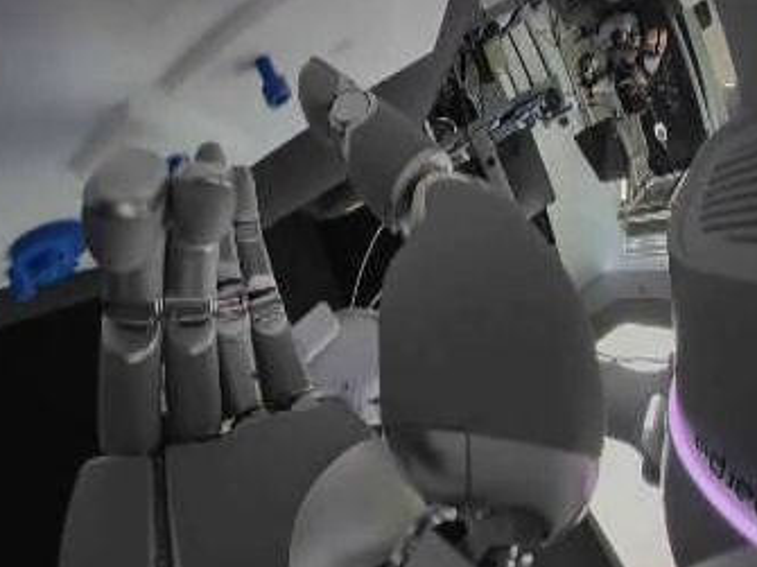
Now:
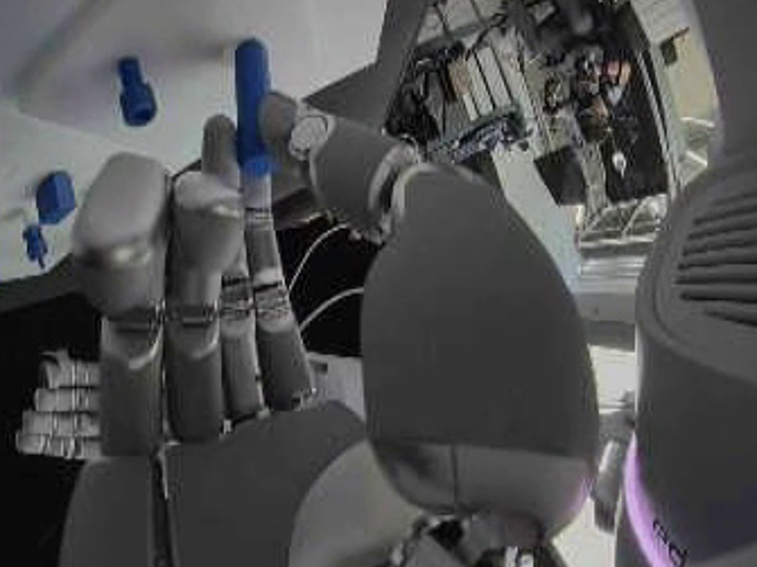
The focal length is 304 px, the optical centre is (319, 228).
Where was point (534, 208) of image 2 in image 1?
[575, 186]
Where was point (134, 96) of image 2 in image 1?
[271, 85]
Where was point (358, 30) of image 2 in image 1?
[419, 26]
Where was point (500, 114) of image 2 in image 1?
[538, 91]
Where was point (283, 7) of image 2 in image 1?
[374, 14]
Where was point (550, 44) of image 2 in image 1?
[583, 15]
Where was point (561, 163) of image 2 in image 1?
[602, 137]
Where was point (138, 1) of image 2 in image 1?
[281, 11]
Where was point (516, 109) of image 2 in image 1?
[554, 85]
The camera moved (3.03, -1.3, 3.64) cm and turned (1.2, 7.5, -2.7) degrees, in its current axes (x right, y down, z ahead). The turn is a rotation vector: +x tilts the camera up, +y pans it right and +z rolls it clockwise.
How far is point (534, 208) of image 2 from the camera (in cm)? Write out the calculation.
Same point in image 1: (575, 186)
Lens distortion: too large to triangulate
Depth by eye: about 306.1 cm
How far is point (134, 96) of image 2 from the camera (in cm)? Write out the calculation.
Same point in image 1: (271, 85)
Lens distortion: too large to triangulate
Depth by eye: about 9.2 cm
